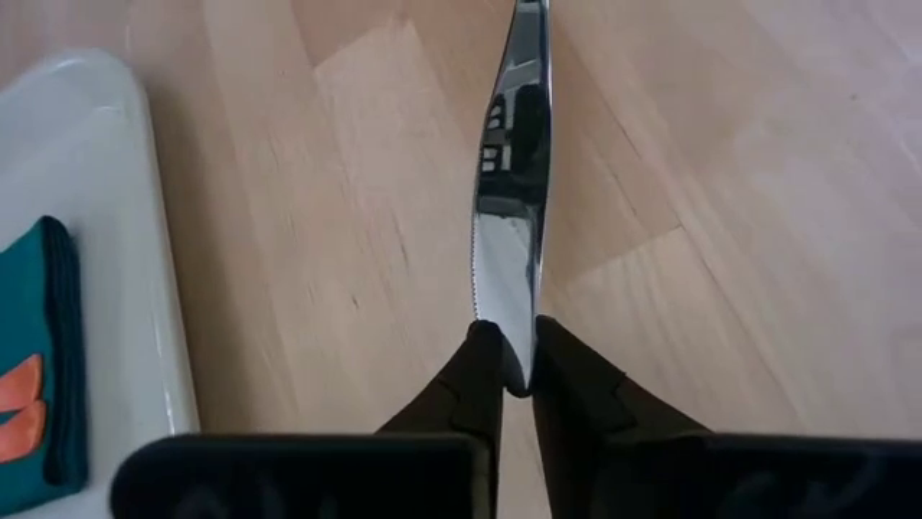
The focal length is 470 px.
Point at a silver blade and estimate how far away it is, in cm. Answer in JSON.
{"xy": [513, 175], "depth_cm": 10.4}
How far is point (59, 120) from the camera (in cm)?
24.9
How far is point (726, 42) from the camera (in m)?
0.140
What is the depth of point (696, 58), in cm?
14.2
